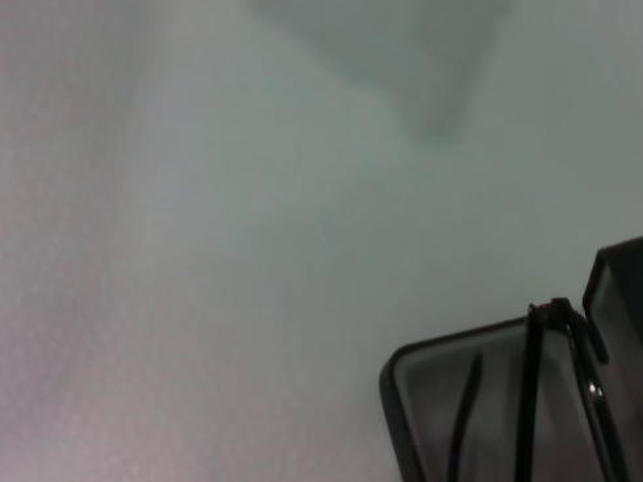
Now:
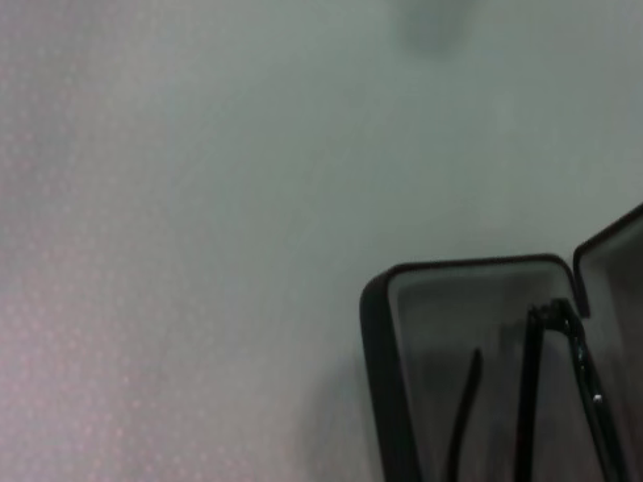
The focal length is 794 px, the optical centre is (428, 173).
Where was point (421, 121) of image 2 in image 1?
[432, 197]
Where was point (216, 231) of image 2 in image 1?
[254, 327]
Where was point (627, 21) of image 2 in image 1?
[616, 75]
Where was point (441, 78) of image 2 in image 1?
[445, 155]
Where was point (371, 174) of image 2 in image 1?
[392, 253]
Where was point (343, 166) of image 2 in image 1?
[365, 250]
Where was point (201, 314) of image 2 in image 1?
[250, 407]
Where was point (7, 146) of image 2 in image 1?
[59, 277]
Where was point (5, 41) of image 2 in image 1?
[48, 183]
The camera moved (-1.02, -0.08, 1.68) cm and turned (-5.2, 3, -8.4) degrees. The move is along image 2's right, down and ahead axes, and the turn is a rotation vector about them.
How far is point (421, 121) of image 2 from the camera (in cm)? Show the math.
Match in image 1: (432, 197)
Lens distortion: small
With the camera's turn undone = (432, 197) rotated by (5.2, -3, 8.4) degrees = (392, 122)
Disparity in x = 392 - 421 = -29 px
Pixels from centre = 392 - 428 = -36 px
Depth = (focal length * move right - pixels from centre * move ahead) / disparity = (794 * (-1.02) - (-36) * 1.68) / (-29) = (-809.88 - (-60.48)) / (-29) = -749.4 / (-29) = 25.8 cm
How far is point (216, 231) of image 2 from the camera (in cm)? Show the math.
Match in image 1: (254, 327)
Lens distortion: small
With the camera's turn undone = (254, 327) rotated by (5.2, -3, 8.4) degrees = (197, 225)
Disparity in x = 197 - 216 = -19 px
Pixels from centre = 197 - 428 = -231 px
Depth = (focal length * move right - pixels from centre * move ahead) / disparity = (794 * (-1.02) - (-231) * 1.68) / (-19) = (-809.88 - (-388.08)) / (-19) = -421.8 / (-19) = 22.2 cm
